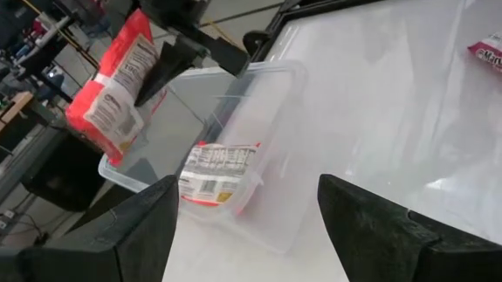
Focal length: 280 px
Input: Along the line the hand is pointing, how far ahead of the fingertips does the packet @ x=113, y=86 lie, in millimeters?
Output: Roughly 148 millimeters
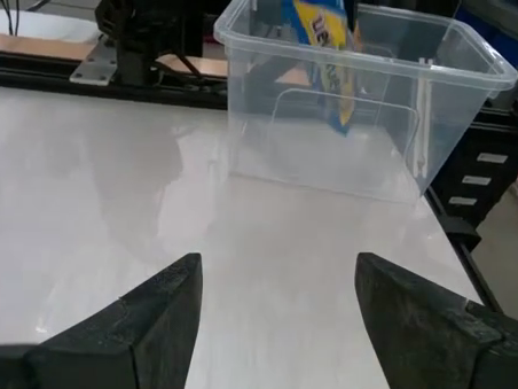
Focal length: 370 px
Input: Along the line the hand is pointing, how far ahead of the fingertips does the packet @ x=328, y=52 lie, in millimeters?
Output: Roughly 225 millimeters
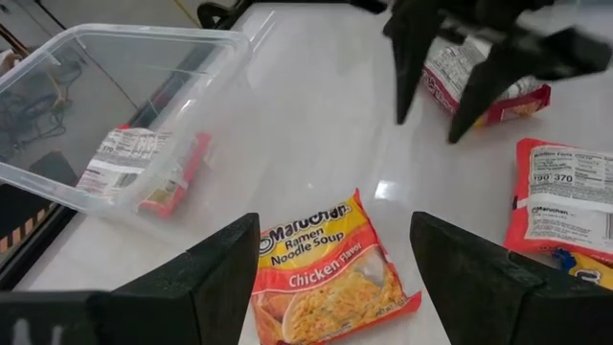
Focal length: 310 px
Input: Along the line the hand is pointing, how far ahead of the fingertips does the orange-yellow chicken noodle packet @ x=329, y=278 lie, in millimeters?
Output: Roughly 113 millimeters
